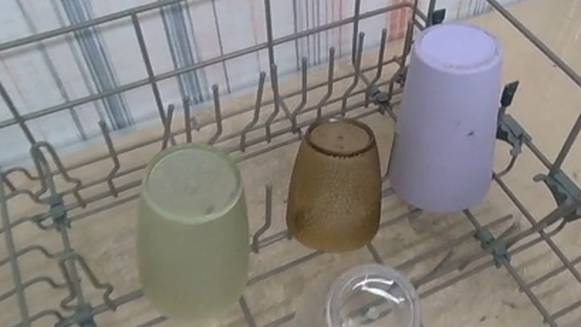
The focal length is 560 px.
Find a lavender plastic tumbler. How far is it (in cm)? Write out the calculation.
Location: (439, 171)
Edge pixels: (436, 210), (457, 23)
Size in the image = sqrt((457 - 436)^2 + (210 - 23)^2) = 188 px
True size ≈ 14.2 cm
Depth = focal length * true size / size in the image = 560 * 14.2 / 188 = 42.3 cm
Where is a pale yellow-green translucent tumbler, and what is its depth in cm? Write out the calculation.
Location: (193, 219)
Edge pixels: (138, 230), (247, 230)
Size in the image = 247 - 138 = 109 px
True size ≈ 6.8 cm
Depth = focal length * true size / size in the image = 560 * 6.8 / 109 = 34.9 cm
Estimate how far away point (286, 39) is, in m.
0.544
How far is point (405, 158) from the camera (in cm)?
43.0
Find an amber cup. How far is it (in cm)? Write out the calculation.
Location: (335, 181)
Edge pixels: (334, 120), (334, 252)
Size in the image = 252 - 120 = 132 px
True size ≈ 9.5 cm
Depth = focal length * true size / size in the image = 560 * 9.5 / 132 = 40.3 cm
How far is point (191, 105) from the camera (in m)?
0.608
